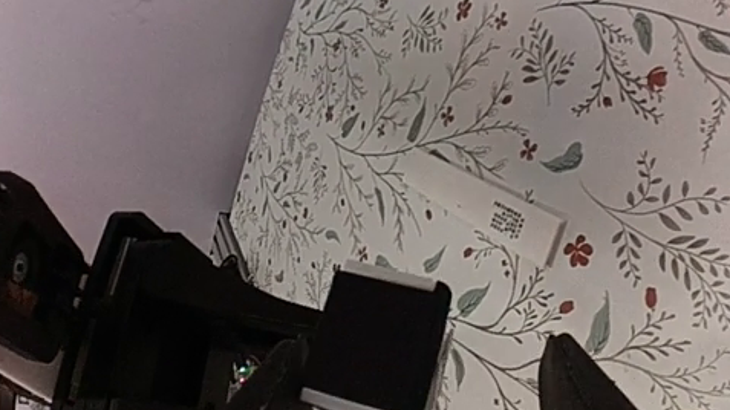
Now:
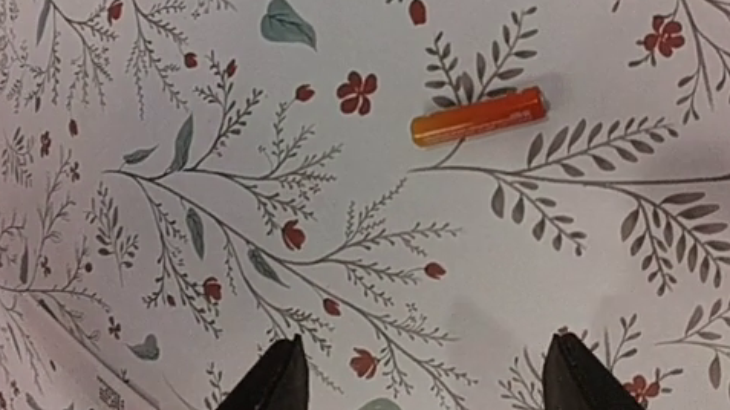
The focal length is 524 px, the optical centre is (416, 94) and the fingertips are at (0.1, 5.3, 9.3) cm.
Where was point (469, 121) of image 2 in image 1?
out of view
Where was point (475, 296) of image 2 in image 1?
out of view
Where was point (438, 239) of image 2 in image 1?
out of view
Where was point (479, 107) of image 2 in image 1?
out of view
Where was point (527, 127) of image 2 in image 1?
out of view
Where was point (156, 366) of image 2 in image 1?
[574, 174]
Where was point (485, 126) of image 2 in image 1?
out of view
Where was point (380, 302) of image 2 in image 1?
out of view
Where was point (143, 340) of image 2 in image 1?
[564, 151]
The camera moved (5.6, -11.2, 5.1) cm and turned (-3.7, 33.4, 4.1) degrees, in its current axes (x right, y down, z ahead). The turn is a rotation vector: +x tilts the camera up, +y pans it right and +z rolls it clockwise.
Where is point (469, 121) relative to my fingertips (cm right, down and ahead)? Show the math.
In image 1: out of view, so can't triangulate
Depth by eye ≈ 16.3 cm
Right of the camera = (x − centre x) × depth ÷ focal length = (469 − 416) × 16.3 ÷ 524 = 1.6 cm
Down from the camera = (y − centre y) × depth ÷ focal length = (121 − 94) × 16.3 ÷ 524 = 0.8 cm
From the fingertips = (right, down, depth) − fingertips = (1.6, 0.8, 16.3) − (0.1, 5.3, 9.3) = (1.5, -4.5, 7.0) cm
If I closed now, would that point be between the fingertips? no
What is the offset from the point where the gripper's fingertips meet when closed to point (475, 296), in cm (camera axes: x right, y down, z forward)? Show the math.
In image 1: out of view, so can't triangulate
Depth by eye ≈ 16.2 cm
Right of the camera ≈ 1.9 cm
Down from the camera ≈ 6.6 cm
From the fingertips = (right, down, depth) − fingertips = (1.9, 6.6, 16.2) − (0.1, 5.3, 9.3) = (1.8, 1.3, 6.9) cm
If I closed now, would that point be between the fingertips? no
